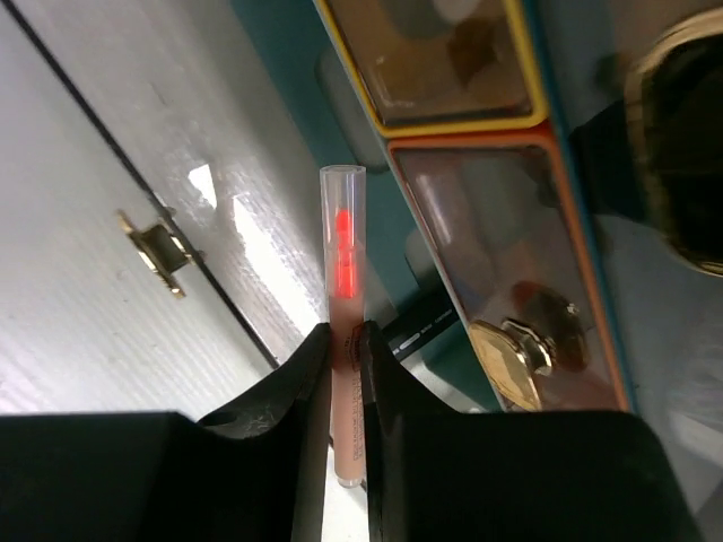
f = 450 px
| foreground pick, the spot at pixel (x=651, y=64) vs the spot at pixel (x=249, y=47) | The spot at pixel (x=651, y=64) |
| the spot at pixel (x=598, y=233) depth estimate | 0.102m |
| lens-to-spot at pixel (x=102, y=164) distance | 0.189m |
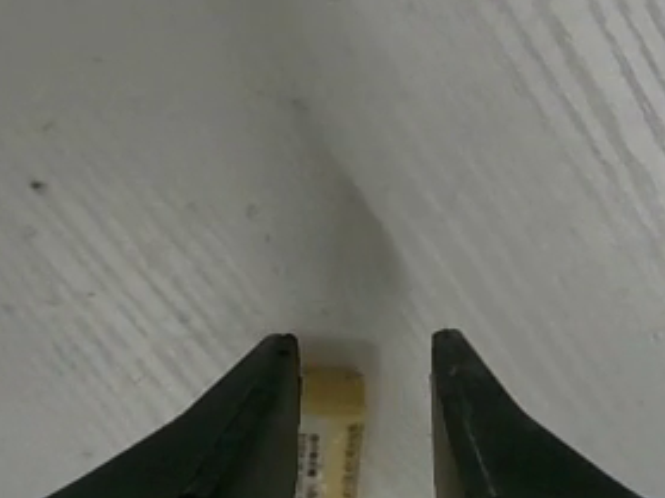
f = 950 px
| the spot at pixel (x=275, y=36) depth estimate | 0.159m |
| lens-to-spot at pixel (x=170, y=127) distance | 0.165m |
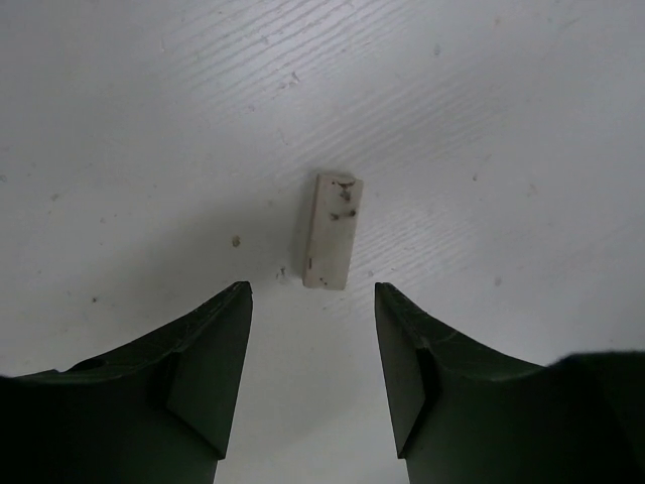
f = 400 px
| the spot at pixel (x=238, y=196) depth estimate | 0.182m |
| lens-to-spot at pixel (x=360, y=159) distance | 0.188m |
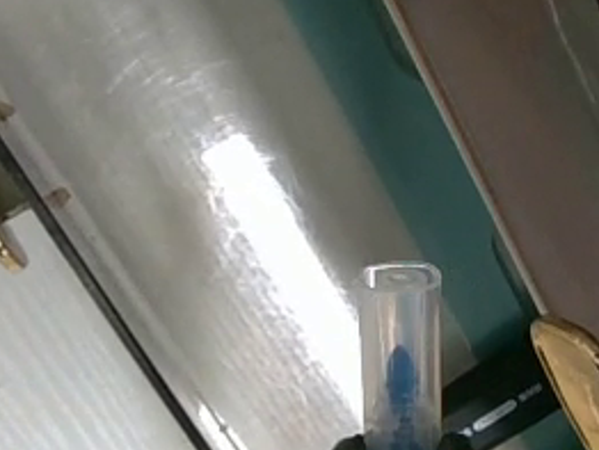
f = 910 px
| the spot at pixel (x=403, y=300) depth estimate | 0.135m |
| lens-to-spot at pixel (x=83, y=117) distance | 0.246m |
